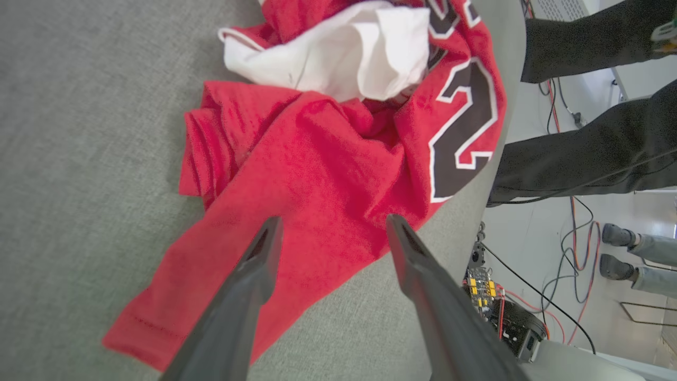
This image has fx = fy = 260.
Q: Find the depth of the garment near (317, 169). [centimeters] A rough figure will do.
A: It's roughly 15 cm from the lens.
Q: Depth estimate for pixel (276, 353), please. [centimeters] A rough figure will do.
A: Close to 16 cm.
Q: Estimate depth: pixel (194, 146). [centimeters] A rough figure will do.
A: I'd say 13 cm.
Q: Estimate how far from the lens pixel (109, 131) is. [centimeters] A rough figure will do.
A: 12 cm from the camera.
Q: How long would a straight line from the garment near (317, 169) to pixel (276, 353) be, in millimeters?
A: About 120 mm apart.
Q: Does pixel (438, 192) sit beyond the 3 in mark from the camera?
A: yes
